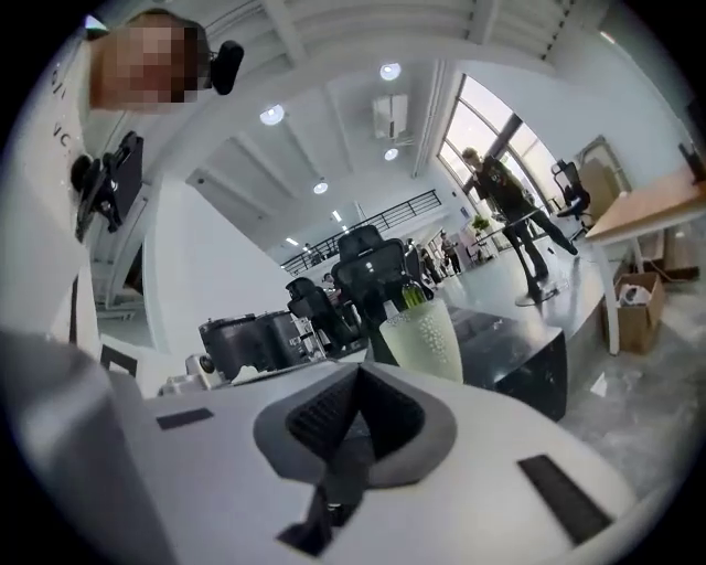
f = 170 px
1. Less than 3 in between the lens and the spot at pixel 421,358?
no
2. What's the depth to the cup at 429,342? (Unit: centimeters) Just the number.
14.7
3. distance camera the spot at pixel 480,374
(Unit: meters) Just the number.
0.178
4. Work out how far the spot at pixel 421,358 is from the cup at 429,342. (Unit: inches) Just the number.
0.7
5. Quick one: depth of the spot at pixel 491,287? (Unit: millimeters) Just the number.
2040
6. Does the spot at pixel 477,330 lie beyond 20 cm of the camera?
yes
